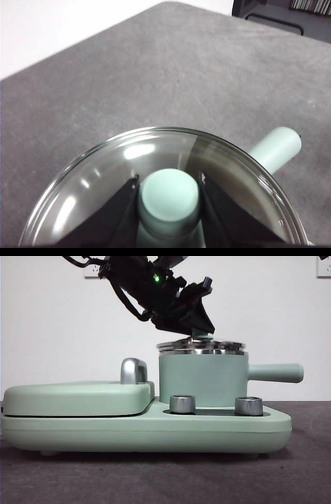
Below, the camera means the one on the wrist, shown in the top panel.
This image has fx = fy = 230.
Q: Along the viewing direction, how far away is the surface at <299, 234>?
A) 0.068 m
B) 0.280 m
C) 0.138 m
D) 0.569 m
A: C
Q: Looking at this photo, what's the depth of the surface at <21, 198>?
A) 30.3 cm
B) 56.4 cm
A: A
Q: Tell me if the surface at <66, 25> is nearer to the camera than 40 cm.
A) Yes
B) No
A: B
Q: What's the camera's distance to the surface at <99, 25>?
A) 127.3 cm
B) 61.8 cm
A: B
